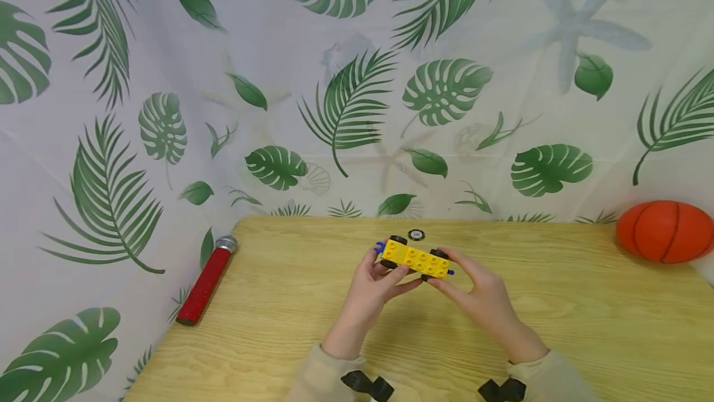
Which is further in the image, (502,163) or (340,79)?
(502,163)

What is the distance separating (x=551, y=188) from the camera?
61.8cm

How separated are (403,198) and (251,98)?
1.375 feet

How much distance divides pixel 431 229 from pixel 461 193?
0.386 ft

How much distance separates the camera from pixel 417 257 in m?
0.417

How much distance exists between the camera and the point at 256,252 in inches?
27.98

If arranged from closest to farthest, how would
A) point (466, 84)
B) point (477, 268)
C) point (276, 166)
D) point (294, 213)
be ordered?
point (477, 268) → point (466, 84) → point (276, 166) → point (294, 213)

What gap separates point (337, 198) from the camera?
74.1 cm

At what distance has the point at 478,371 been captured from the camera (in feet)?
1.484

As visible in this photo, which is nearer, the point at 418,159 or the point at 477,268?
the point at 477,268

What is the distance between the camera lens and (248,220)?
82.0 centimetres

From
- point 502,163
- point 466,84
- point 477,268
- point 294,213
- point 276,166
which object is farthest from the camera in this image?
point 294,213

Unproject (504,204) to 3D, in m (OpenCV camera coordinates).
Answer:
(0.364, 0.009, 0.670)

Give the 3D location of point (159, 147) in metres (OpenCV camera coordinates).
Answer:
(-0.326, -0.101, 0.500)

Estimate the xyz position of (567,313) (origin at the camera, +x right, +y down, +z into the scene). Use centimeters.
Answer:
(38.2, 21.9, 50.2)

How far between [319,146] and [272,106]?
131 millimetres

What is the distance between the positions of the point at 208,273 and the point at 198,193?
0.648 ft

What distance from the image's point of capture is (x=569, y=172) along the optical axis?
1.906ft

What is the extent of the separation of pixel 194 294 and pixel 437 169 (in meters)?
0.597

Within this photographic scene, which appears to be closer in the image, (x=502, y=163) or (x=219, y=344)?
(x=219, y=344)

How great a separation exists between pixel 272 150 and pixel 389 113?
279mm

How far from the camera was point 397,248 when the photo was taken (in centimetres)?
41.9

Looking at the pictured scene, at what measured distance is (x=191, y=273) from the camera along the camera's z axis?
62.6 centimetres
